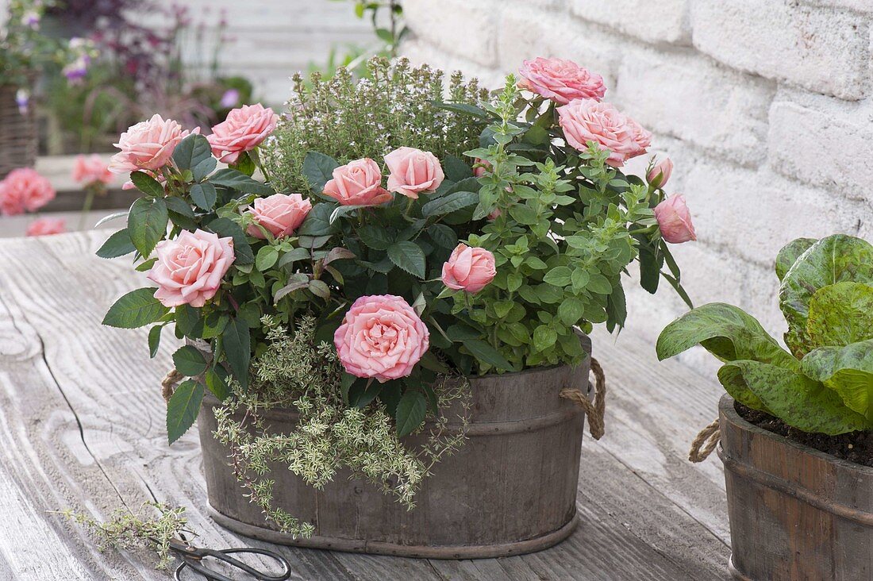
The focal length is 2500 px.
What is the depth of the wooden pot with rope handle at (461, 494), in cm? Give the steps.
Edge pixels: (207, 502), (583, 440)
Actual size ≈ 30.5 cm
Size in the image = sqrt((583 - 207)^2 + (502 - 440)^2) = 381 px
Depth = focal length * actual size / size in the image = 2500 * 30.5 / 381 = 200.1 cm
